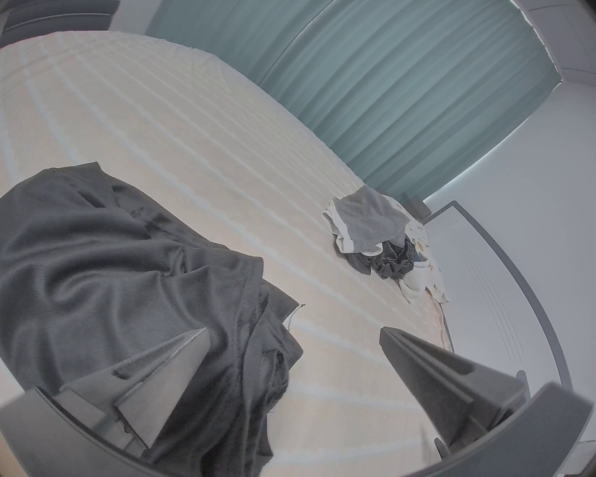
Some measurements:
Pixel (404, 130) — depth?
1217 millimeters
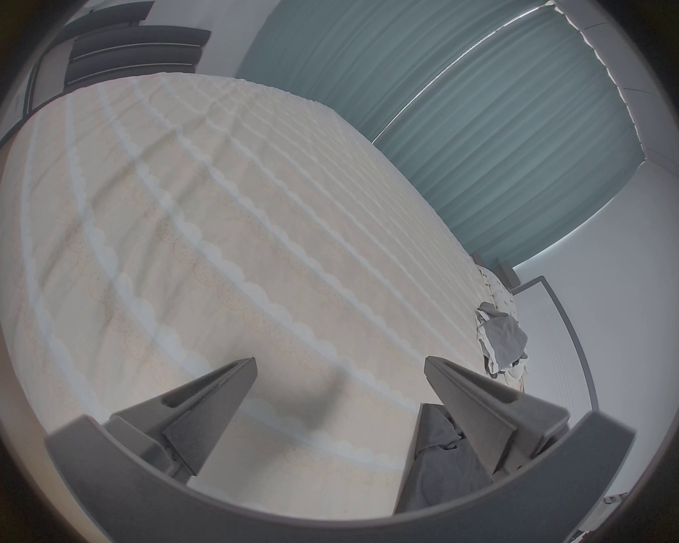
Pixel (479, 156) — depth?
1011 millimeters
